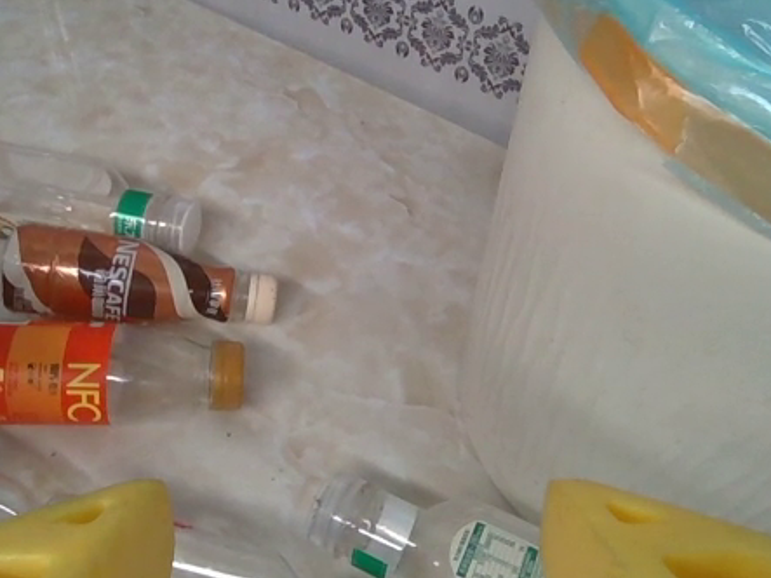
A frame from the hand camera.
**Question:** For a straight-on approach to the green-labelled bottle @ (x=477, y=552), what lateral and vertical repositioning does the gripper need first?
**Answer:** right: 57 mm, then down: 189 mm

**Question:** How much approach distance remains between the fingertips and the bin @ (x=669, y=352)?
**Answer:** 121 mm

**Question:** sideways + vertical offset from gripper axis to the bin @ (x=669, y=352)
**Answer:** right: 104 mm, then down: 56 mm

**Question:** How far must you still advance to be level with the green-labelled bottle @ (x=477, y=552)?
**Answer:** 155 mm

